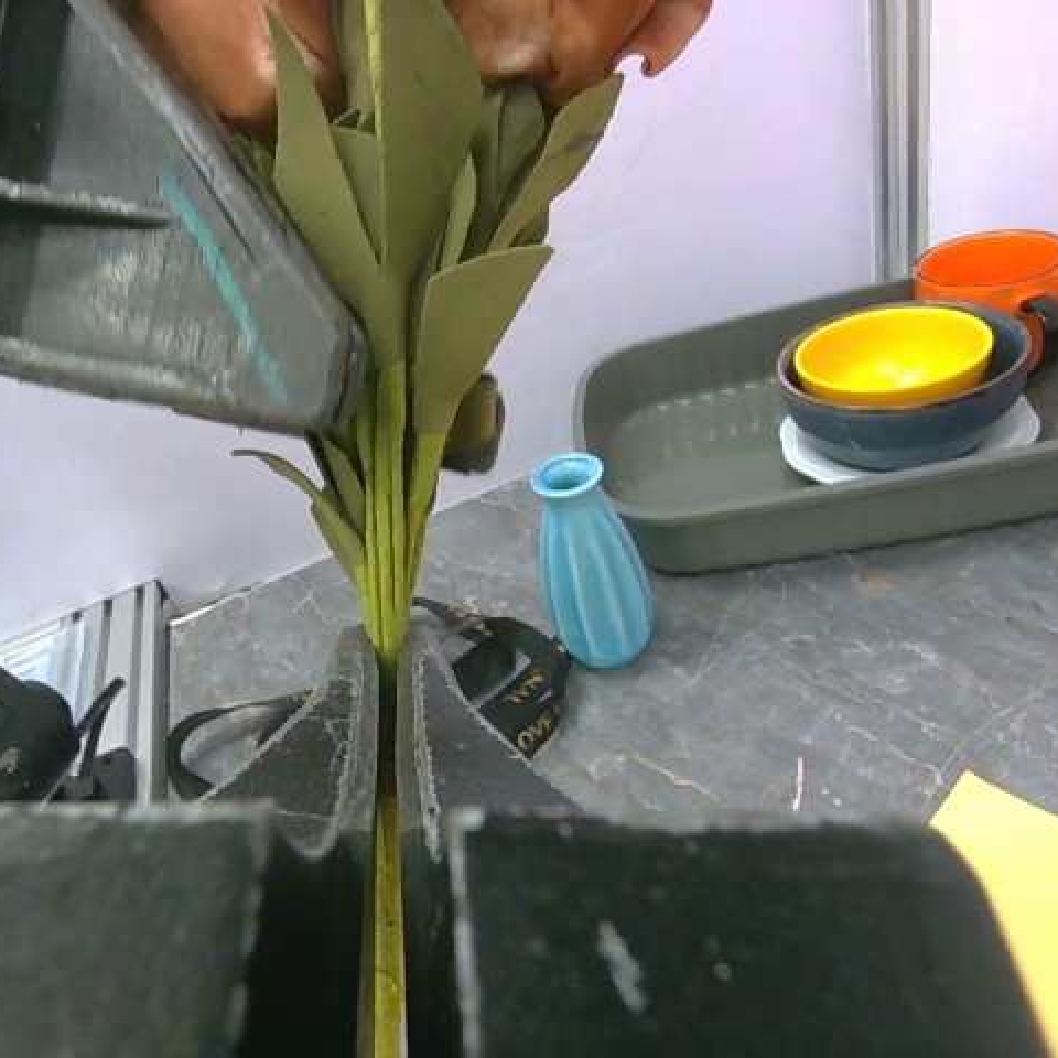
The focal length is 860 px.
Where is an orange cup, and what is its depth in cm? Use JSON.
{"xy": [1015, 274], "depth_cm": 56.0}
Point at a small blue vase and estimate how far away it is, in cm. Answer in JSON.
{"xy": [598, 600], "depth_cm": 46.8}
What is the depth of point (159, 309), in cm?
11.5
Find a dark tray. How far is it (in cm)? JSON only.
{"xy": [682, 413], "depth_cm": 69.8}
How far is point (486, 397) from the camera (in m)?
0.144
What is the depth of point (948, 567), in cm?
48.5
